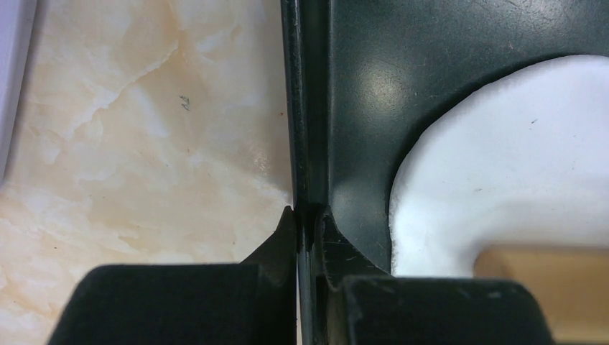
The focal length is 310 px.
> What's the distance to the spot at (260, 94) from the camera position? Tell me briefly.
The spot at (260, 94) is at a depth of 0.131 meters.
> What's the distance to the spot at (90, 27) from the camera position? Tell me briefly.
The spot at (90, 27) is at a depth of 0.119 meters.
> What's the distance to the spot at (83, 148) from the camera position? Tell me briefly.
The spot at (83, 148) is at a depth of 0.145 meters.
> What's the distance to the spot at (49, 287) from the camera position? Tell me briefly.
The spot at (49, 287) is at a depth of 0.194 meters.
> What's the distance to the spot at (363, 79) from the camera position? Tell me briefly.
The spot at (363, 79) is at a depth of 0.125 meters.
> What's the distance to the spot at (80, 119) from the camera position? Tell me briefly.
The spot at (80, 119) is at a depth of 0.138 meters.
